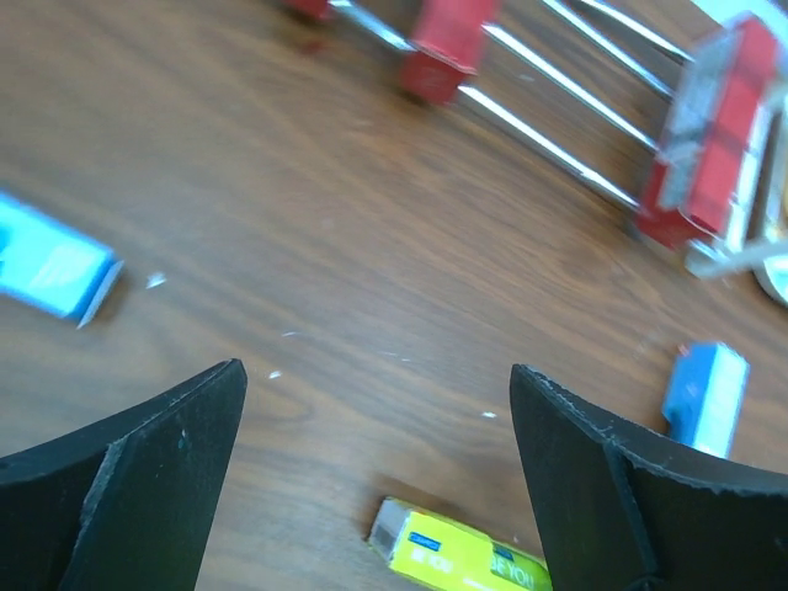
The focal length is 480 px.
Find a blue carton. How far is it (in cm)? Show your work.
Location: (56, 270)
Opposite edges: (23, 301), (64, 224)
Size in the image = √((64 − 23)² + (301 − 224)²) = 87 px
Physical size ≈ 4.1 cm
Depth = focal length × physical size / size in the image = 480 × 4.1 / 87 = 22.6 cm
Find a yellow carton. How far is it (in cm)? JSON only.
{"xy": [445, 554], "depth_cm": 27.4}
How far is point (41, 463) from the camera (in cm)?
7.6
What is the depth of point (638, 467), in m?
0.07
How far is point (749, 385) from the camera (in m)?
0.44
